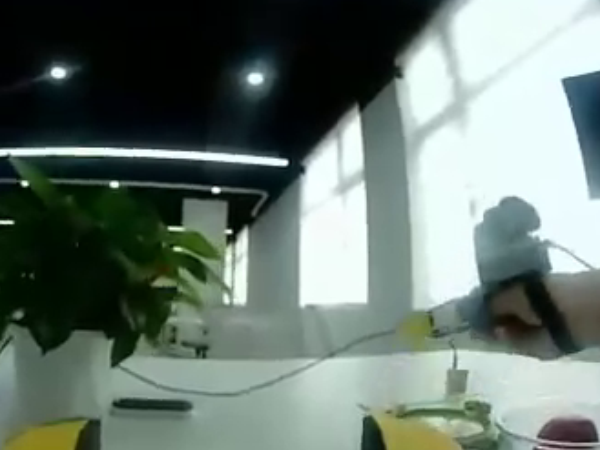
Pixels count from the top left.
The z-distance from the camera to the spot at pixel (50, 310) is 0.33 m.
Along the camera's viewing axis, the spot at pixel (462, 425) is 0.45 m out.
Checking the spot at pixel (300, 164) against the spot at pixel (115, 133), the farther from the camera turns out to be the spot at pixel (300, 164).
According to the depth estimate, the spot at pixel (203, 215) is 5.81 m from the camera.
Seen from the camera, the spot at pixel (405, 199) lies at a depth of 2.64 m.
